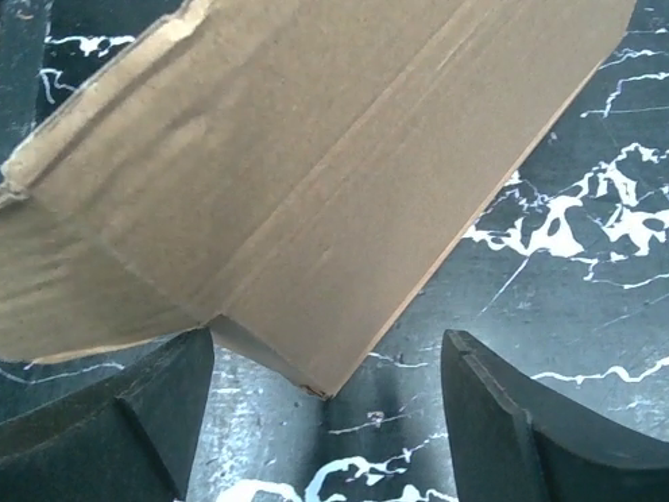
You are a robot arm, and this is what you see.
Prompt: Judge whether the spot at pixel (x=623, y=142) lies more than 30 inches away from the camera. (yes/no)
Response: No.

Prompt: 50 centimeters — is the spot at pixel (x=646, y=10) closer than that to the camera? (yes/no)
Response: Yes.

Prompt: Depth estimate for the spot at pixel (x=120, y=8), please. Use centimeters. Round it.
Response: 30 centimeters.

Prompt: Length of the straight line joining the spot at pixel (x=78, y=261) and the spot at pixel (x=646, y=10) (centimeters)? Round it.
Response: 28 centimeters.

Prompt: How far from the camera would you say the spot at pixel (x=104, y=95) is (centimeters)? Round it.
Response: 9 centimeters.

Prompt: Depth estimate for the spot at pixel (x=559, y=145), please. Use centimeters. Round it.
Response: 26 centimeters.

